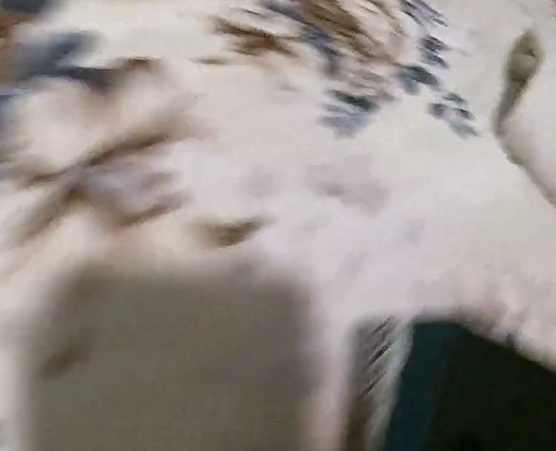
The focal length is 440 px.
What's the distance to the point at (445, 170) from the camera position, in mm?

The camera is 245 millimetres from the point at (445, 170).

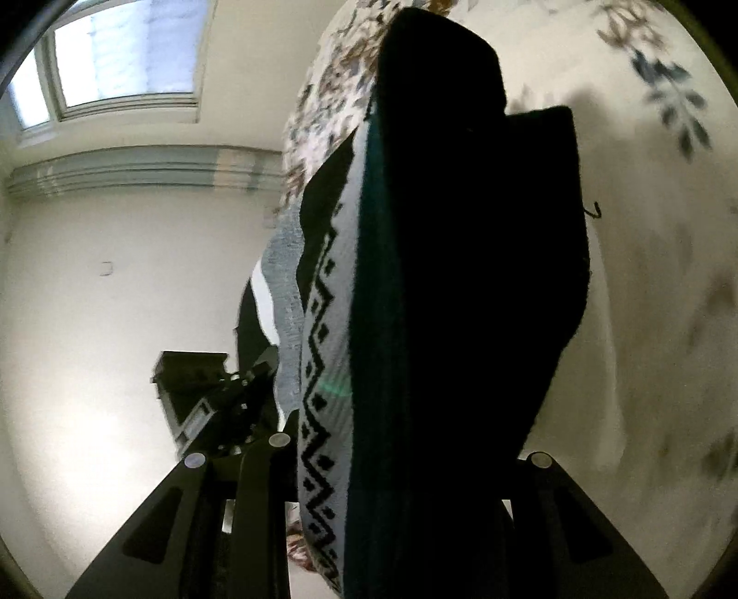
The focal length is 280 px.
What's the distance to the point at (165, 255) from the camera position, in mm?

The camera is 1622 millimetres from the point at (165, 255).

